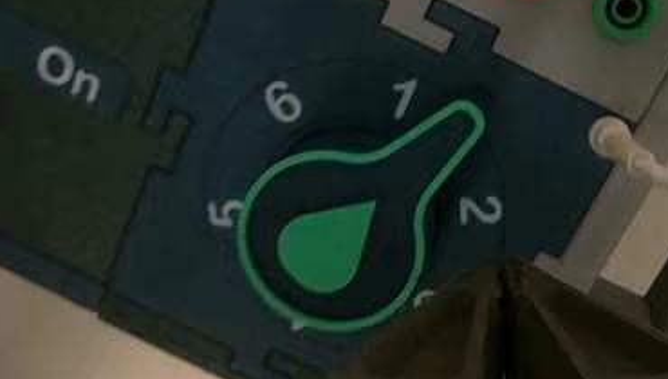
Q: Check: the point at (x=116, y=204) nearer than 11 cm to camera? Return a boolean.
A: false
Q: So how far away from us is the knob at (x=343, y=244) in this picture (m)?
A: around 0.167 m
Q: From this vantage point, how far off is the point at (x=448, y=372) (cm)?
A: around 9.0 cm
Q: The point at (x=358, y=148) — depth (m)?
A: around 0.166 m
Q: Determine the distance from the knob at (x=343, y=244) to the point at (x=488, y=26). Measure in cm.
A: around 5.7 cm
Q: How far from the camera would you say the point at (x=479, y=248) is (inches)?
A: around 7.1 in
